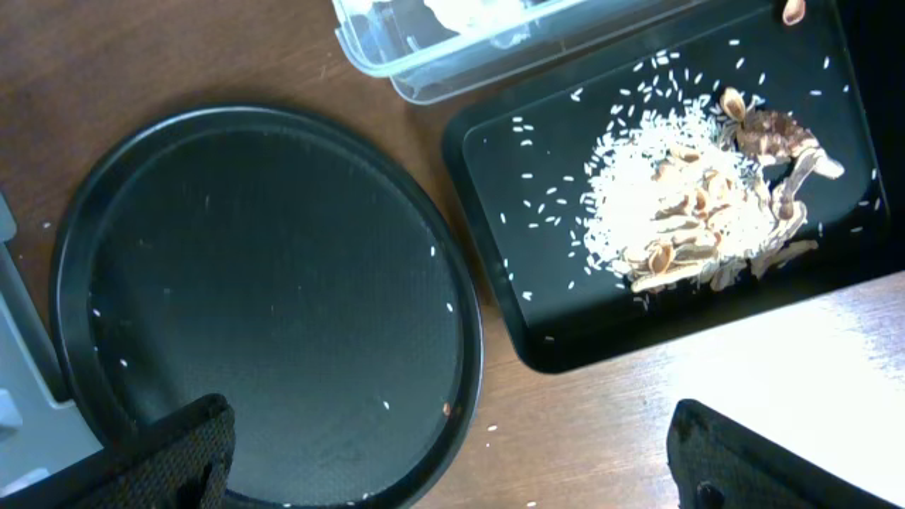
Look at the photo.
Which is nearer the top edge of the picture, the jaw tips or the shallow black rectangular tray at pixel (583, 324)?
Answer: the shallow black rectangular tray at pixel (583, 324)
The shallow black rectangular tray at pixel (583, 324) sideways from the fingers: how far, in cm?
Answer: 9.7 right
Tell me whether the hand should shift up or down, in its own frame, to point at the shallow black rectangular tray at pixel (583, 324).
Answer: down
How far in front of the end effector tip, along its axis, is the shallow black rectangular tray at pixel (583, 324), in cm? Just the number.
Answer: 21.4
